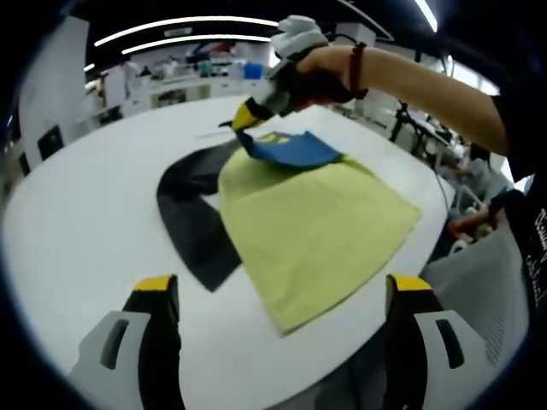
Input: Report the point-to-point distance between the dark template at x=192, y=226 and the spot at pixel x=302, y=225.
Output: 15.6 cm
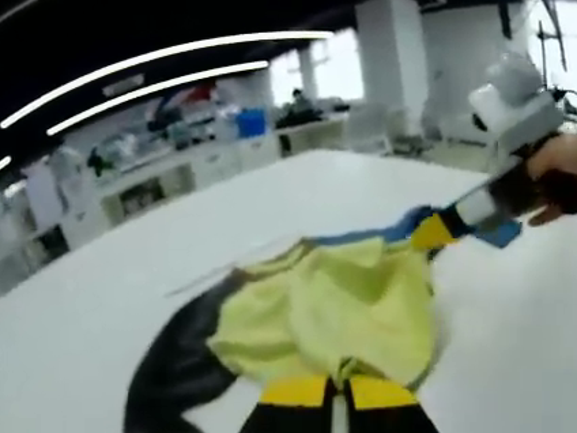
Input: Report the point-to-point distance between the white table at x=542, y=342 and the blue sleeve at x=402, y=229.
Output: 27.1 cm
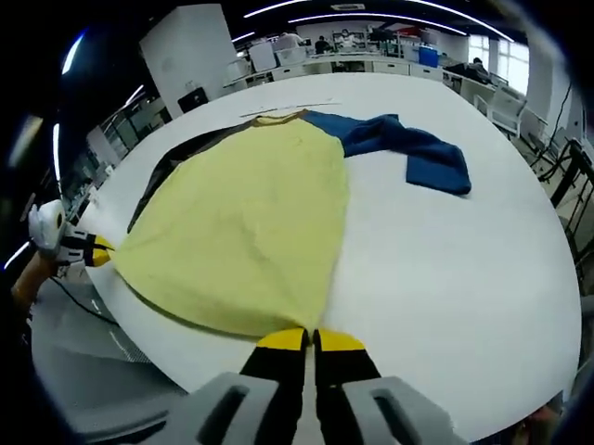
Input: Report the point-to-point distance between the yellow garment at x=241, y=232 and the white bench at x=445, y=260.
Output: 19.2 cm
